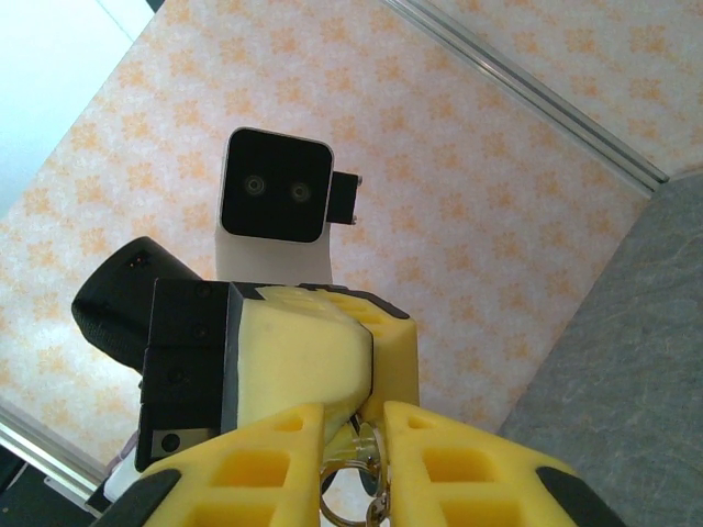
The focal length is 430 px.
Tell me how far it is between the spot at 52,168 and the key at 360,443. Give it in mm. Answer in a sentence. -> The distance from the spot at 52,168 to the key at 360,443 is 887 millimetres.
Estimate how far from the lens the key at 360,443 is. Give it in mm. Answer in a sentence. -> The key at 360,443 sits 97 millimetres from the camera.
How much more distant from the viewpoint is the spot at 52,168 than the spot at 279,421, in mm? Answer in a sentence. -> Relative to the spot at 279,421, the spot at 52,168 is further back by 684 millimetres.
Depth reading at the spot at 63,444, in mm? Answer in a sentence. -> Measured from the camera, the spot at 63,444 is 752 millimetres away.
Which of these is closer to the viewer: the spot at 640,395 or the spot at 240,363? Answer in a sentence. -> Checking the spot at 640,395 against the spot at 240,363, the one with less depth is the spot at 240,363.
distance from the spot at 240,363 to the spot at 640,395, in mm? Answer in a sentence. -> The segment joining the spot at 240,363 and the spot at 640,395 has a length of 567 millimetres.
The spot at 53,243 is how far from the camera, in mm? Answer in a sentence. -> Measured from the camera, the spot at 53,243 is 760 millimetres away.
